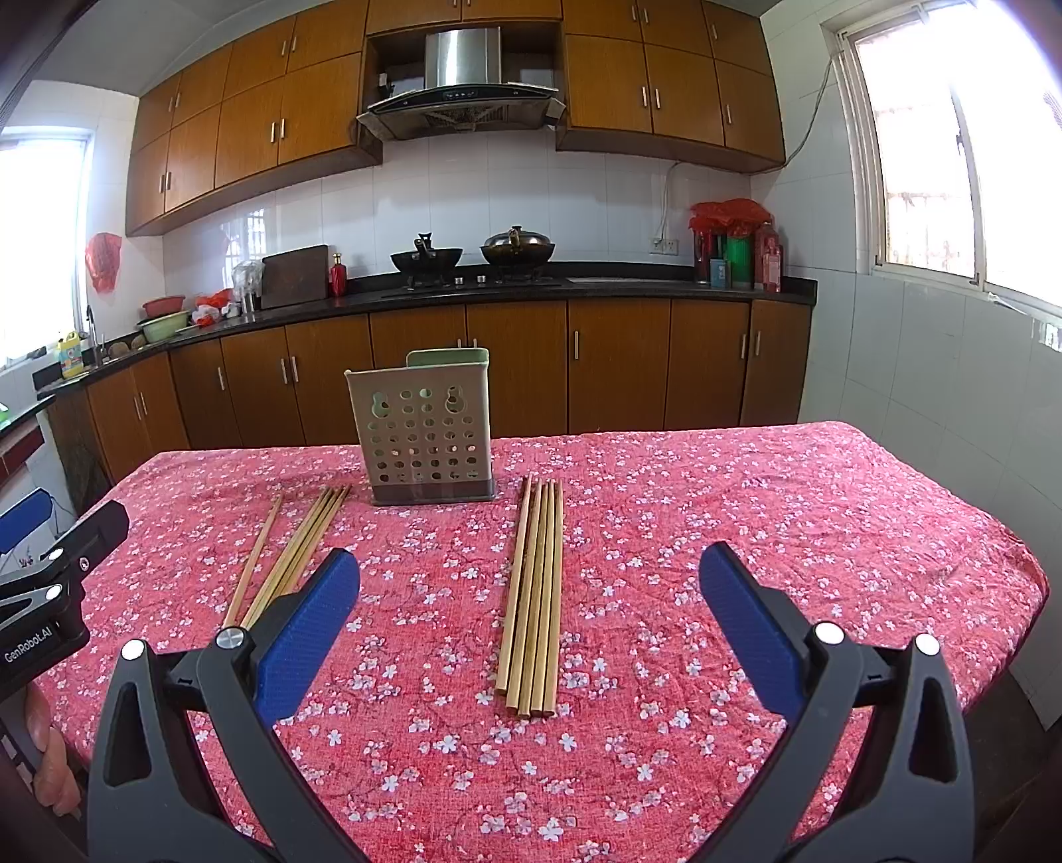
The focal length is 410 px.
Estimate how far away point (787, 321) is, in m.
1.55
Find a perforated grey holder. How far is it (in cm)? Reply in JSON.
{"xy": [422, 417], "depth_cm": 37.3}
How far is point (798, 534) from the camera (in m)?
0.33
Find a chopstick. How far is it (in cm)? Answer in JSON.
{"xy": [522, 528], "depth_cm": 36.1}
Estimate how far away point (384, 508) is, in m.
0.40
